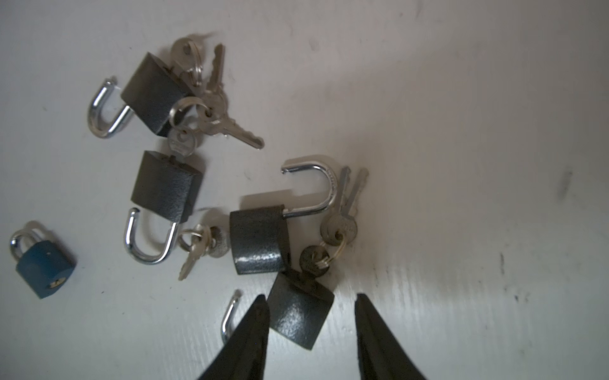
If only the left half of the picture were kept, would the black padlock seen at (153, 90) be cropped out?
no
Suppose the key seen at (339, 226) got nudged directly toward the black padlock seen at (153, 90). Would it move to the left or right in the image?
left
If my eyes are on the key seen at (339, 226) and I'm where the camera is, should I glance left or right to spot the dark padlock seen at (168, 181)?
left
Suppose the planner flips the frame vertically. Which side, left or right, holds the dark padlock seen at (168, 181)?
left
